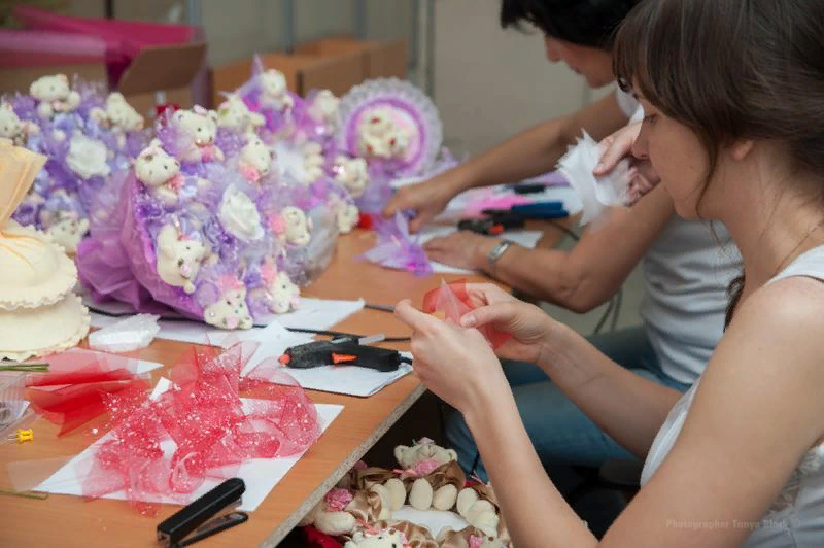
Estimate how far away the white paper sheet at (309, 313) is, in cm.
163.8
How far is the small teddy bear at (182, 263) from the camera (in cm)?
145.4
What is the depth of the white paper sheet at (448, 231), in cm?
215.8
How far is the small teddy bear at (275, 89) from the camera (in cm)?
193.7
